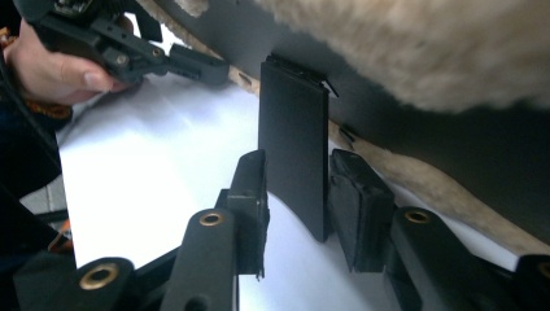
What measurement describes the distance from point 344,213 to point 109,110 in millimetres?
268

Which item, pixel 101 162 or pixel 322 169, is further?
pixel 101 162

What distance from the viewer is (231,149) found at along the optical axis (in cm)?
18.6

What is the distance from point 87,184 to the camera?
8.74 inches

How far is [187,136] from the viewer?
0.687 feet

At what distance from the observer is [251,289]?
0.429 ft

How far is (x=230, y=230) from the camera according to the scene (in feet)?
0.213

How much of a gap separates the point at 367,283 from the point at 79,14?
0.234 metres

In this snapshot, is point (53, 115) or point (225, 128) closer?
point (225, 128)

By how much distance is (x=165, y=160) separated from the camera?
0.670 feet

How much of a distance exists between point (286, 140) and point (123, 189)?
14.0 centimetres

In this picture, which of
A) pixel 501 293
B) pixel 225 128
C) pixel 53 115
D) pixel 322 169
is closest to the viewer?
pixel 501 293

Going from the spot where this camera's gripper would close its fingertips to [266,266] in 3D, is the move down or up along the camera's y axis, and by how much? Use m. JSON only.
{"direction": "down", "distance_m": 0.046}

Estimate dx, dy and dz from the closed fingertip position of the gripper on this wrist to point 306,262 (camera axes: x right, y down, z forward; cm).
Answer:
(0.6, 4.3, 1.6)

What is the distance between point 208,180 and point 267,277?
7.4 cm

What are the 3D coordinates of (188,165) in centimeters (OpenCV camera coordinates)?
(-5.8, 0.7, 19.2)

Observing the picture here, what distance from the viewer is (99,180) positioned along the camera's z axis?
0.219 meters

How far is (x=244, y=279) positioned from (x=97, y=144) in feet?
0.637

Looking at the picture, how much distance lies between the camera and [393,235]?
0.227ft

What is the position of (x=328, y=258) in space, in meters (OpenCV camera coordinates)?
(0.024, 0.047, 0.127)

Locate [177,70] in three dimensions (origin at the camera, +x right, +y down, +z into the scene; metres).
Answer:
(-0.075, -0.065, 0.216)

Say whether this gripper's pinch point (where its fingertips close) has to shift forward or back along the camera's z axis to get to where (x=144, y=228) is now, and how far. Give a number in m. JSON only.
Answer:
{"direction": "forward", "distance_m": 0.063}

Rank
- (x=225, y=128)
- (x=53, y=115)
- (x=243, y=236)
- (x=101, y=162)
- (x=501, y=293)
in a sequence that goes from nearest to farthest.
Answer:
(x=501, y=293)
(x=243, y=236)
(x=225, y=128)
(x=101, y=162)
(x=53, y=115)

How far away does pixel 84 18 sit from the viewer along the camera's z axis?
7.46 inches

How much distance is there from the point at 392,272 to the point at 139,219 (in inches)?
6.33

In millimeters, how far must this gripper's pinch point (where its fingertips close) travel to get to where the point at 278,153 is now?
30

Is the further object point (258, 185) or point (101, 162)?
point (101, 162)
